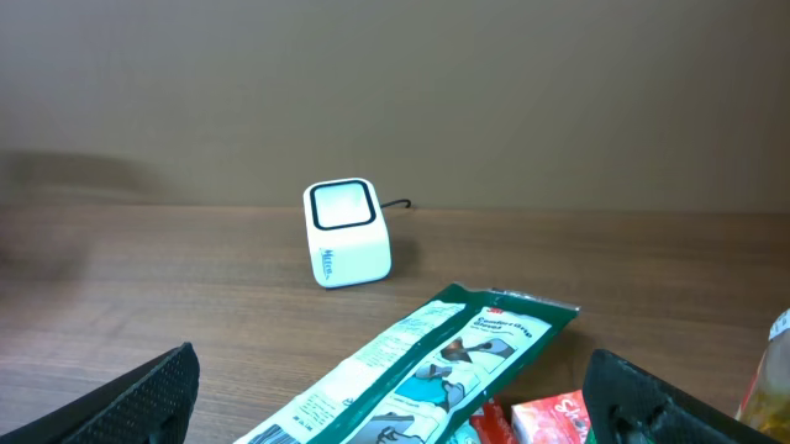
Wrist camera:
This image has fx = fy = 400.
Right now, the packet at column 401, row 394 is 0.196 metres from the gripper tips.
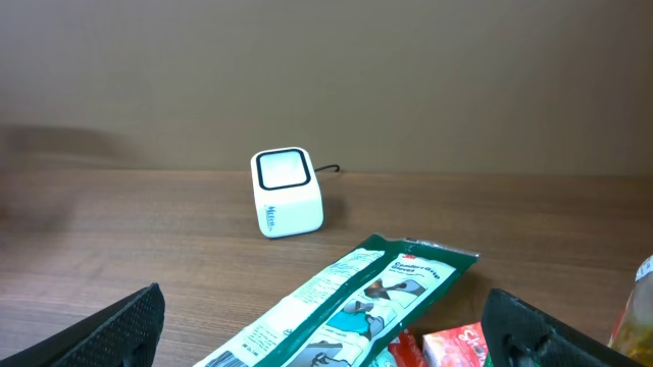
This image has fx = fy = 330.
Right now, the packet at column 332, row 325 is 0.196 metres from the gripper tips.
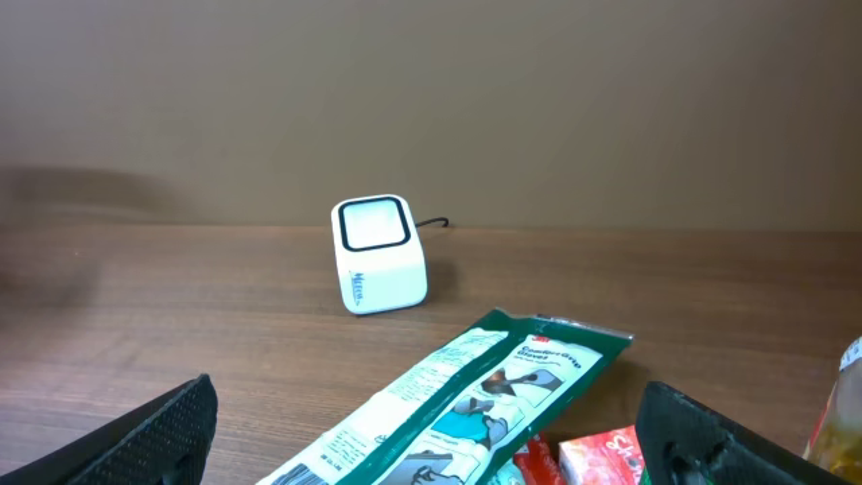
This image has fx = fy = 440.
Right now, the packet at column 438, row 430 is 0.196 metres from the gripper tips.
